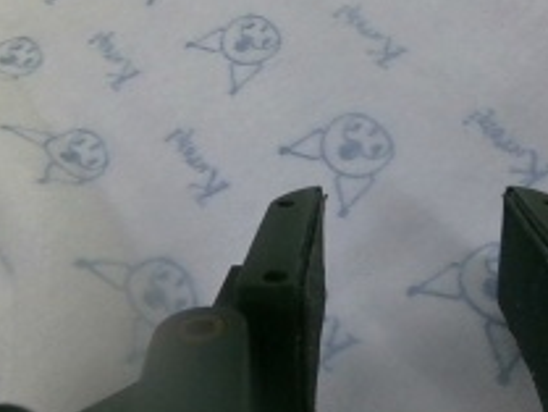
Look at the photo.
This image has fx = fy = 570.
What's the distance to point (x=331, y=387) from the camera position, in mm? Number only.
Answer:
115
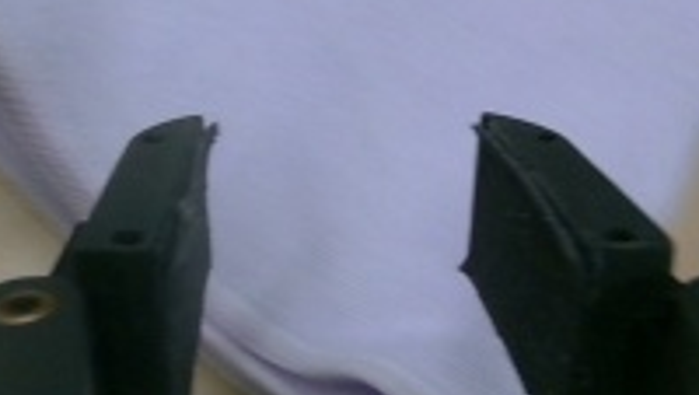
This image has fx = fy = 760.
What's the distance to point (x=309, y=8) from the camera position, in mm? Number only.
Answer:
225
